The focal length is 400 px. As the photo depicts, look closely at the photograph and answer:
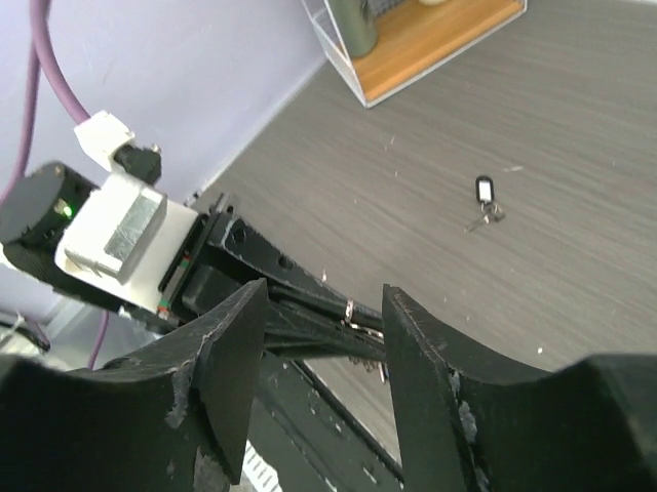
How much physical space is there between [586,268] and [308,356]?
0.351 m

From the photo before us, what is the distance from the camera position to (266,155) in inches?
28.23

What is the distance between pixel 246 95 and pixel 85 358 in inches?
21.58

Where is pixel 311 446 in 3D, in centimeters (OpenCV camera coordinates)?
(-2.1, 23.3, 46.2)

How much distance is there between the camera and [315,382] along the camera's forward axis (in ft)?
1.632

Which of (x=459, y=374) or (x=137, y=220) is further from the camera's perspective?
(x=137, y=220)

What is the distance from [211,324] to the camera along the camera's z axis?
10.1 centimetres

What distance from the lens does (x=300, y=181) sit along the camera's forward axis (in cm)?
65.8

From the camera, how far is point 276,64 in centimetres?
78.0

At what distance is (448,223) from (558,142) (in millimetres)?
179

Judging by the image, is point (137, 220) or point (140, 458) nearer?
point (140, 458)

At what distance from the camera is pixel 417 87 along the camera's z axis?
65.8cm

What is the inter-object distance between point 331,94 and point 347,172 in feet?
0.620

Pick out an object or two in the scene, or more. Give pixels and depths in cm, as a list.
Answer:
- tagged key (482, 195): 51.7 cm

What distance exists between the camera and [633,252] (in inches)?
16.96

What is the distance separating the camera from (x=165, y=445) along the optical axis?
6.2 centimetres

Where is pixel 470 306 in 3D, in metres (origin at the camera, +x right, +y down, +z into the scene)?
(0.164, 0.072, 0.469)

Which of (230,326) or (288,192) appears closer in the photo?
(230,326)
